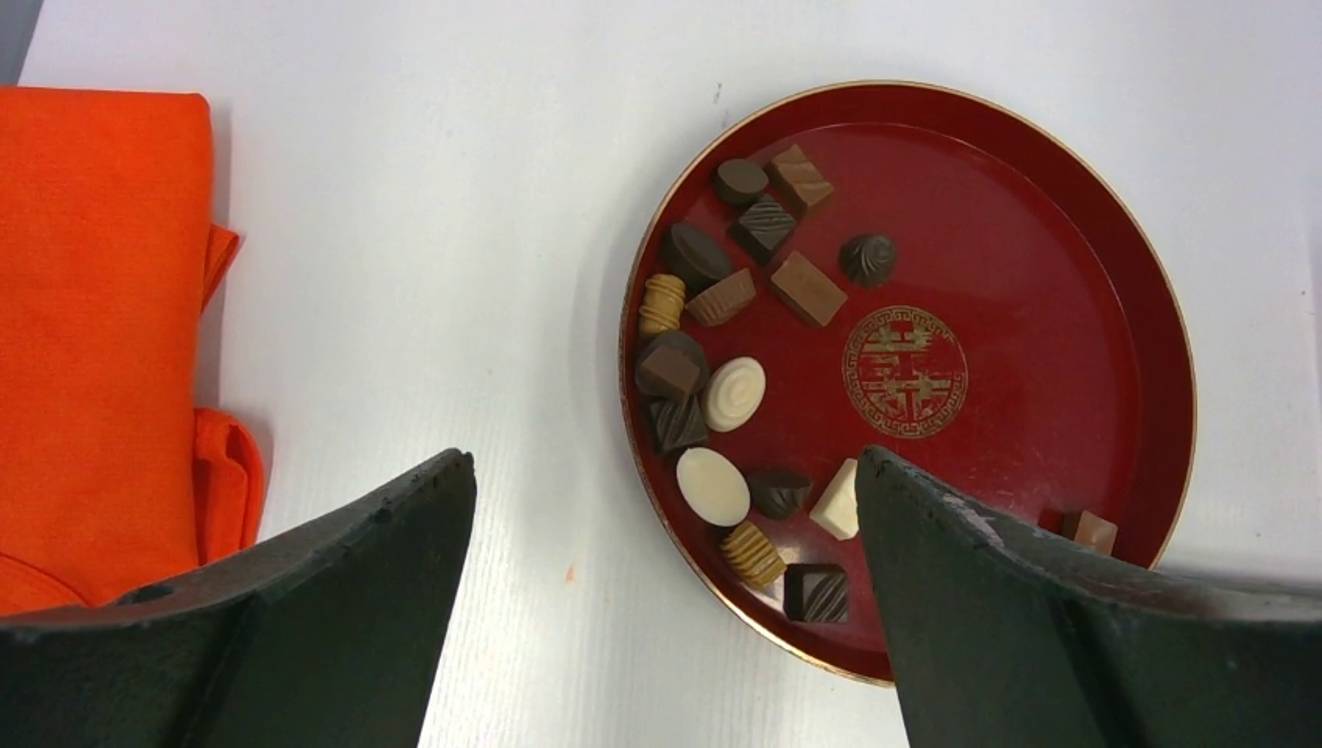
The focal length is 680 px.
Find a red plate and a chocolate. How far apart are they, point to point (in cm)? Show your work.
Red plate: pixel (1034, 405), depth ~ 35.9 cm
Chocolate: pixel (805, 289), depth ~ 33.6 cm
Gap across the image ~ 14.1 cm
Depth gap = 35.9 - 33.6 = 2.3 cm
Distance = sqrt(gap across the image**2 + depth gap**2) = sqrt(14.1**2 + 2.3**2) = 14.3 cm
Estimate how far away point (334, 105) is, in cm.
33.1
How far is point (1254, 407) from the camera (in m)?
0.383
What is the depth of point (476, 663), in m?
0.300
